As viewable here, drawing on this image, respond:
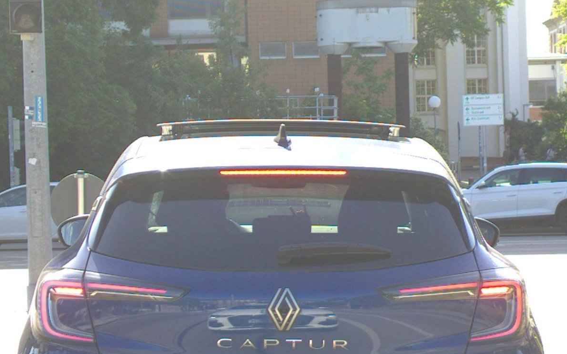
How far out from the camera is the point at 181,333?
4880mm

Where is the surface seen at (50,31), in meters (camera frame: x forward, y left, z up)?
(53.09, 7.51, 4.65)

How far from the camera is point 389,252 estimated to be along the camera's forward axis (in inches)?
197

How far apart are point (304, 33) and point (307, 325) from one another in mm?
75031

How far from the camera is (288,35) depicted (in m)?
79.5

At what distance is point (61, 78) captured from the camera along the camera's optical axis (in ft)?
174

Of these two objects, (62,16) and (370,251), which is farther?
(62,16)

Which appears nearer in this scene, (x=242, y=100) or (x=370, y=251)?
(x=370, y=251)

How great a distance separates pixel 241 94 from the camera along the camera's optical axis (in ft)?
135

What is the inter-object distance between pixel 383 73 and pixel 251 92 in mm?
27215

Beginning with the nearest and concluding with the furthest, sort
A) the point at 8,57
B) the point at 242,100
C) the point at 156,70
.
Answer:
the point at 242,100, the point at 8,57, the point at 156,70

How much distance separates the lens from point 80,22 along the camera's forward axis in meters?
53.4

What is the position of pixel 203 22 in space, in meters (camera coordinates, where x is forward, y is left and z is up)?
(79.80, 3.88, 7.49)

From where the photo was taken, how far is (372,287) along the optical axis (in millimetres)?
4897

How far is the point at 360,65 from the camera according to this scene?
221 feet

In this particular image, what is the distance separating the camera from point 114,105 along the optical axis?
2112 inches

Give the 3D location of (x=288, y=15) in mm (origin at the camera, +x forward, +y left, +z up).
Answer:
(79443, -259, 7797)

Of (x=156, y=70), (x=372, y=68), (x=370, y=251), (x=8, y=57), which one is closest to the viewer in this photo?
(x=370, y=251)

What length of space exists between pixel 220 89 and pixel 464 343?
36.3 meters

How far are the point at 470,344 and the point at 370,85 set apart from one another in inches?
2434

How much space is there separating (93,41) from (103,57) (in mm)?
673

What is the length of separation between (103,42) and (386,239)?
162 feet

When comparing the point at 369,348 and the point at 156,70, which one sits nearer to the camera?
the point at 369,348
